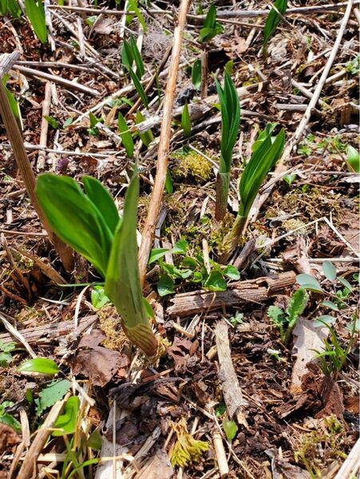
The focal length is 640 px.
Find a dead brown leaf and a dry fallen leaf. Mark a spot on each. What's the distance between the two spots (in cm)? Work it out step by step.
Dead brown leaf: at (96, 365), depth ~ 57.0 cm
Dry fallen leaf: at (305, 350), depth ~ 59.3 cm
Offset across the image ~ 19.0 cm
Depth offset = 59.3 - 57.0 = 2.3 cm
Straight-line distance = sqrt(offset across the image**2 + depth offset**2) = sqrt(19.0**2 + 2.3**2) = 19.1 cm
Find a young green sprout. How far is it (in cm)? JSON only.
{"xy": [102, 243], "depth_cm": 46.1}
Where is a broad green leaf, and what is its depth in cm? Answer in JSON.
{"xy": [129, 275], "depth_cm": 46.7}
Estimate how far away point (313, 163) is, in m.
0.75
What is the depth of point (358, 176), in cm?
72.4
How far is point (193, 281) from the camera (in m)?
0.63
